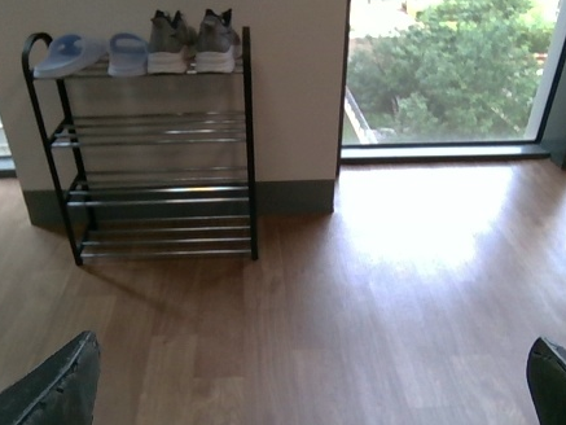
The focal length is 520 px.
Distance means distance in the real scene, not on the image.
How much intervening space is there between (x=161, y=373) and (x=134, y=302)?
247 millimetres

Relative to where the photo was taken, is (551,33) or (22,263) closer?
(22,263)

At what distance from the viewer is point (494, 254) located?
1425 millimetres

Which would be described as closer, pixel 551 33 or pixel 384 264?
pixel 384 264

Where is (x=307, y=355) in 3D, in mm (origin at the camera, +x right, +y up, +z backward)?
(52, -306, -1092)

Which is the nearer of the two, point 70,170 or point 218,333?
point 218,333

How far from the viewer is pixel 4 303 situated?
3.983 ft

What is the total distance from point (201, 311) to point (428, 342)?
52.1cm

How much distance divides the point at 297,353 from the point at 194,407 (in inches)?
9.74

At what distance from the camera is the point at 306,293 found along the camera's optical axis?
1270 millimetres

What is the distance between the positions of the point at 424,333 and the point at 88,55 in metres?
1.023

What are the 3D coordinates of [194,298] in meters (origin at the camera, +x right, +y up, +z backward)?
(-0.215, -0.210, -1.244)

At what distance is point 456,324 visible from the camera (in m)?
1.183

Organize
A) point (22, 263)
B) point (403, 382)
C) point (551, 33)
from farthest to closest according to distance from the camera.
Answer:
1. point (551, 33)
2. point (22, 263)
3. point (403, 382)

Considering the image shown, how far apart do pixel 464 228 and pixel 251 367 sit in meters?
0.814

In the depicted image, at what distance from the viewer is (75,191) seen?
1455 mm

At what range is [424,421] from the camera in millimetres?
956

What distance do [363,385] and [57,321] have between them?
701mm

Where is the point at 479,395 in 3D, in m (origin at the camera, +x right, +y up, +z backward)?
(0.390, -0.364, -1.010)

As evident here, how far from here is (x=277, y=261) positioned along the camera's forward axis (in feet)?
4.552

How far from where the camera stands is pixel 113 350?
1093 millimetres

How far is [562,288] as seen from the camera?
51.13 inches

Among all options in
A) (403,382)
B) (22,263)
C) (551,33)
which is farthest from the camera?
(551,33)
